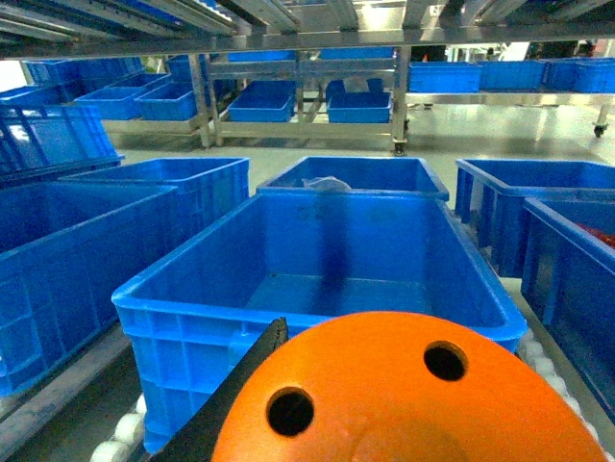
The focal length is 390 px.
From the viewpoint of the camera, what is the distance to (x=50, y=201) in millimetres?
806

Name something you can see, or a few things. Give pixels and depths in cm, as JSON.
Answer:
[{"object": "open blue crate", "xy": [317, 279], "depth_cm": 70.9}]

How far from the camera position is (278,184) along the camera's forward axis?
805 mm

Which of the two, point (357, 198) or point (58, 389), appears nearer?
point (58, 389)

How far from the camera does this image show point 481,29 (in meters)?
0.877

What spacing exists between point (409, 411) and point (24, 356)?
530 millimetres

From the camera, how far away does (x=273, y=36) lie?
3.131 ft

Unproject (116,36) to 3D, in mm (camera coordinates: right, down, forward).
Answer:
(-508, -520, 975)

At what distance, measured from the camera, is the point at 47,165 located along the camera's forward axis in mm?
976

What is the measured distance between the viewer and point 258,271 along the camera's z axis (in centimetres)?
68.3

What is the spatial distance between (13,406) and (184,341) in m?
0.297

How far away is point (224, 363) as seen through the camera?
31.1 cm

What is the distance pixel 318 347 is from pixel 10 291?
1.558ft

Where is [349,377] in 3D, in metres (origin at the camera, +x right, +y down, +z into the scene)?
(0.006, 0.025, 0.069)

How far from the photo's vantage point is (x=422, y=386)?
0.066 meters

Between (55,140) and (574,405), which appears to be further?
(55,140)

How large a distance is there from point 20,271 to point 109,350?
0.451 ft

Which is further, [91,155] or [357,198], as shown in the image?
[91,155]
